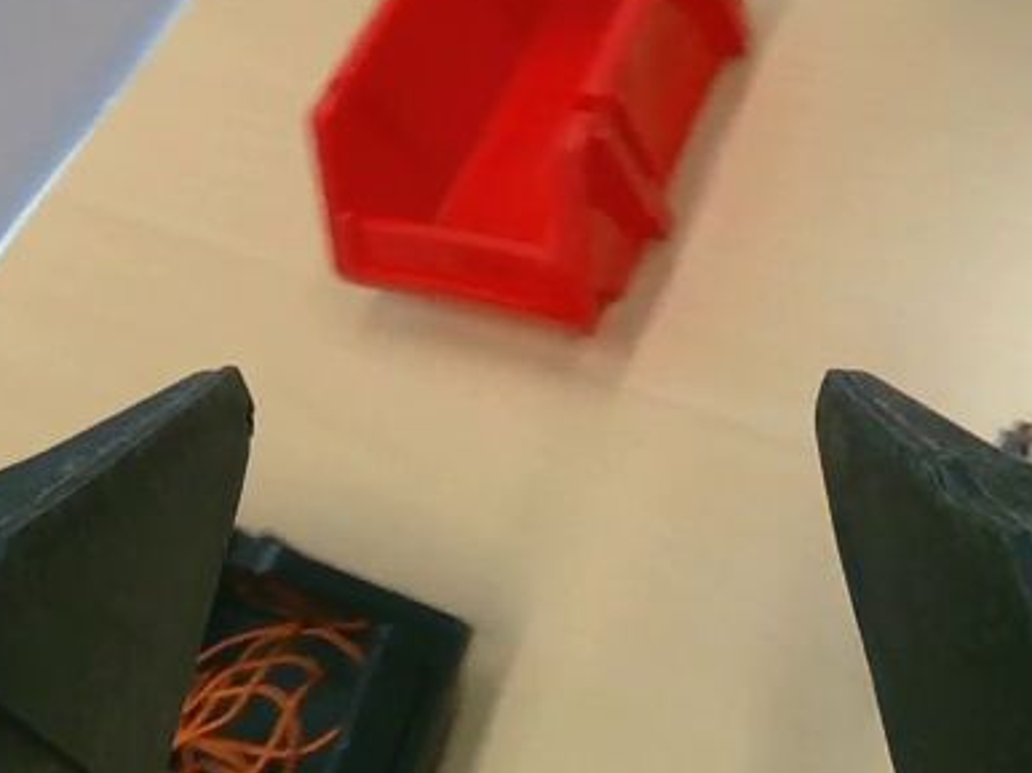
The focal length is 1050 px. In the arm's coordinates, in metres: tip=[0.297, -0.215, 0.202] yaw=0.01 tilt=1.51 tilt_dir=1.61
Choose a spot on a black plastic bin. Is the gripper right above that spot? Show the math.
Black plastic bin: pixel (378, 742)
Going straight down, the gripper lands at: (841, 689)
Error right in the picture ≈ -0.122 m
Error up in the picture ≈ -0.012 m
Picture right, in the arm's axes = (cos(yaw), sin(yaw)) = (cos(0.01), sin(0.01)) = (1.000, 0.010)
Picture up, in the arm's axes = (-sin(yaw), cos(yaw)) = (-0.010, 1.000)
Move = error right × picture right + error up × picture up = -0.122 × (1.000, 0.010) + (-0.012) × (-0.010, 1.000) = (-0.122, -0.013) m
Target = tip + move = (0.297, -0.215) + (-0.122, -0.013) = (0.175, -0.228) m
Distance to move = √((-0.122)² + (-0.013)²) = 0.123 m
Lined up (within 0.02 m)? 0.123 ≥ 0.02, so no
